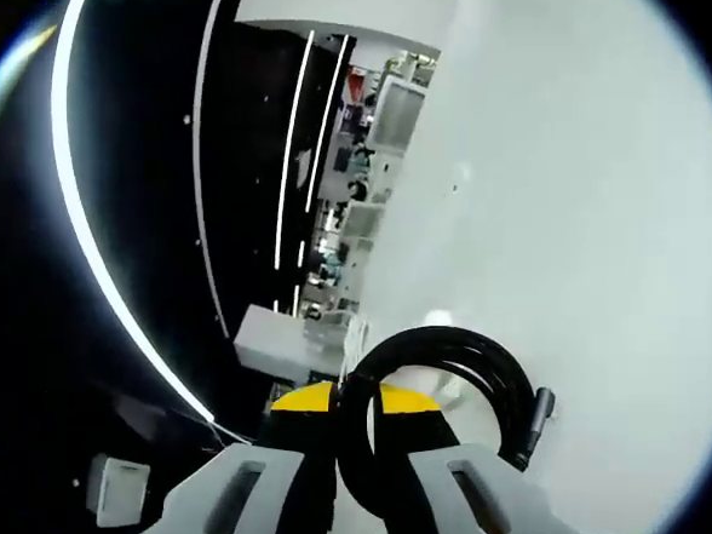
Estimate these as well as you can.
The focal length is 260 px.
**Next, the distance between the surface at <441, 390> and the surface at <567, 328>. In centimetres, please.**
About 14.3 cm.

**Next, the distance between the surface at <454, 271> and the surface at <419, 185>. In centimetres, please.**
About 32.4 cm.

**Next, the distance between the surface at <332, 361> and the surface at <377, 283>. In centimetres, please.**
About 397.7 cm.

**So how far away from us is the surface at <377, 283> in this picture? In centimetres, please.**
About 76.0 cm.

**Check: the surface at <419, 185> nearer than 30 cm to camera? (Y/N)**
N.

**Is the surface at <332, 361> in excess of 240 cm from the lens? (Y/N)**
Y.

